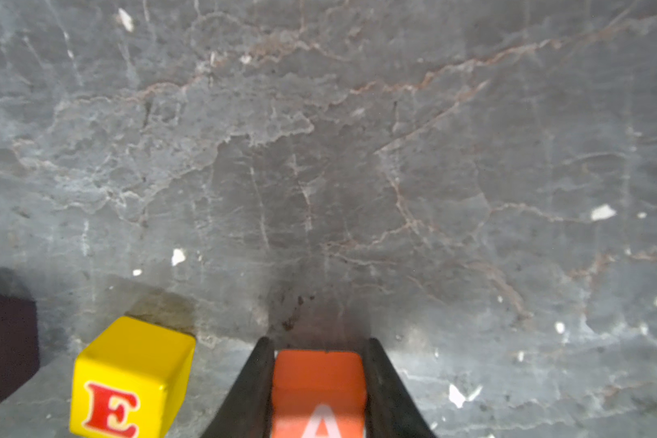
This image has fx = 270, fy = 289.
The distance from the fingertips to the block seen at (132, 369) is 60mm.
